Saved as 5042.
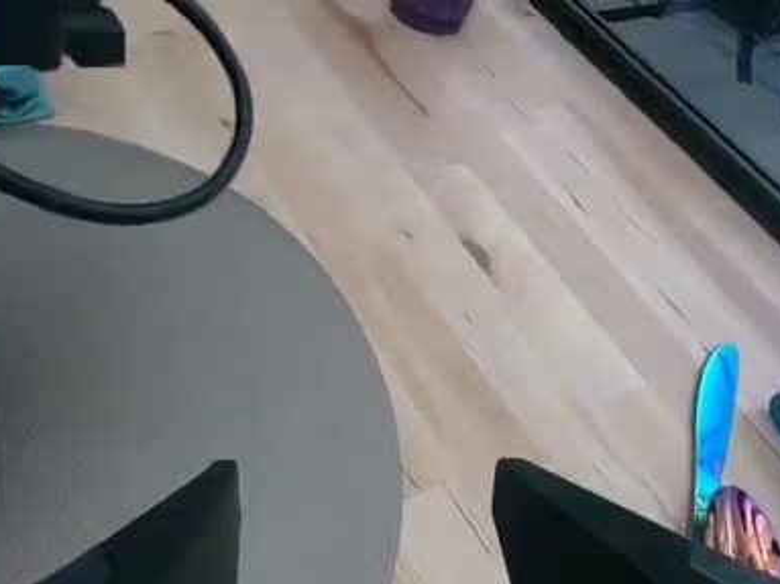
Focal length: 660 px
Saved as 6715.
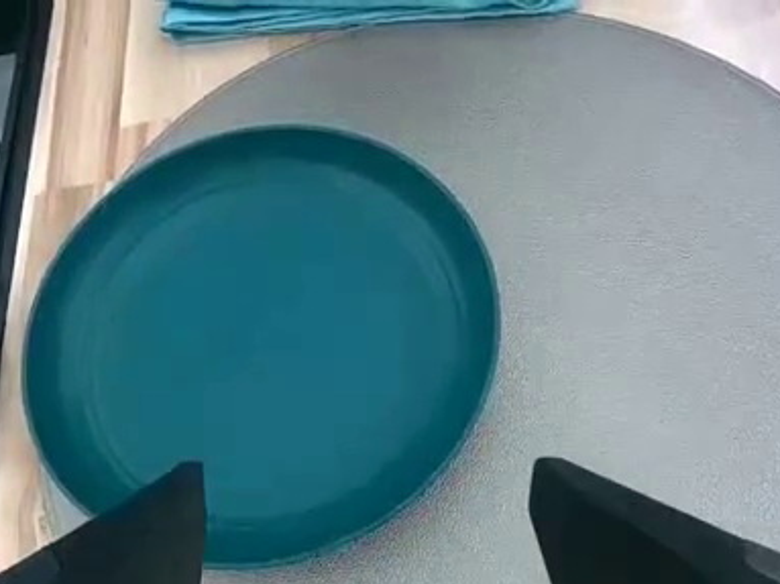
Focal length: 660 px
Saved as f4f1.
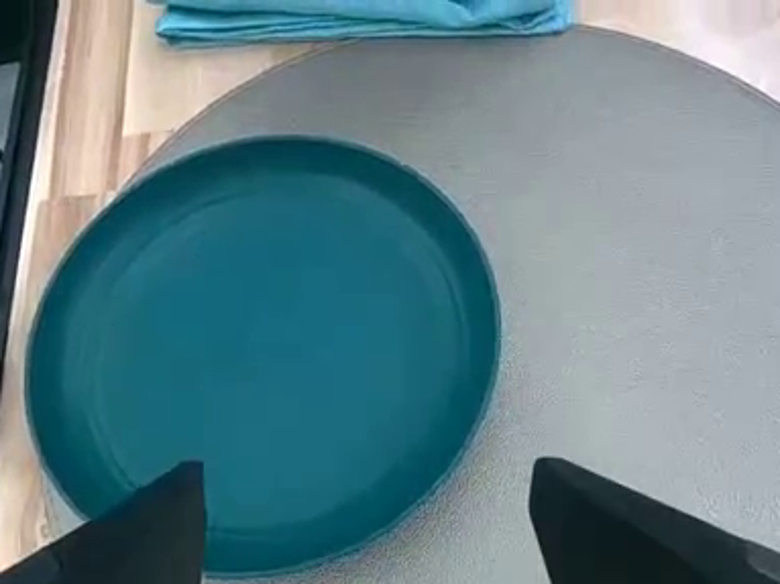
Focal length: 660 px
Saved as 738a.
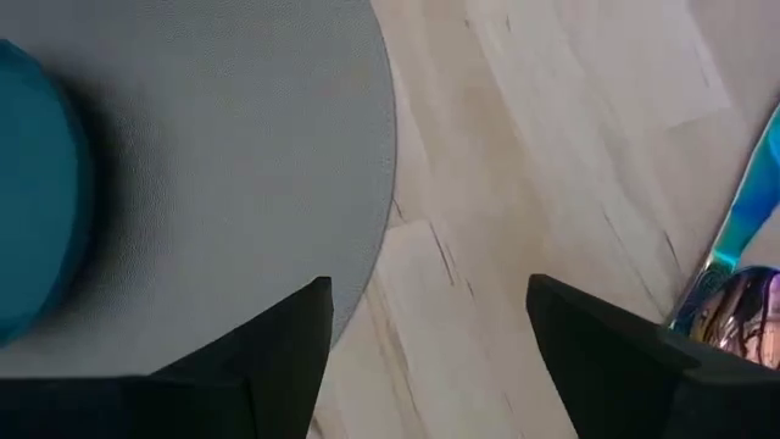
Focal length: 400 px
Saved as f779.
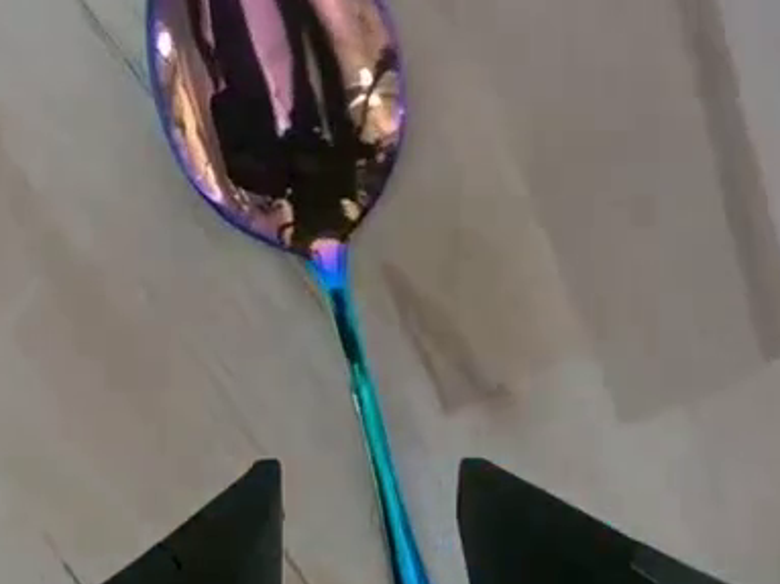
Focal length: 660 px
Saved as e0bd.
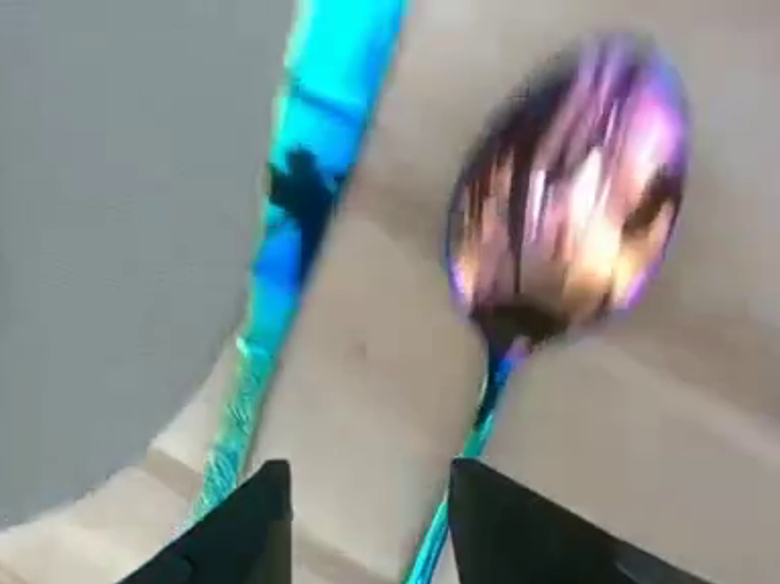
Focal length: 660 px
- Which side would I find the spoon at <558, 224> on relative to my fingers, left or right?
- Right.
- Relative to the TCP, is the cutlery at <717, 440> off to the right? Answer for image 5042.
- Yep.
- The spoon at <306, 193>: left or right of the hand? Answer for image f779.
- Left.
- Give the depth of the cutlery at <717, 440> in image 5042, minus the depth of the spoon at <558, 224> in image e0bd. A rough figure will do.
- 208mm.
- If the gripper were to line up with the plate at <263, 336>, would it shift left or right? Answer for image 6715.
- Left.
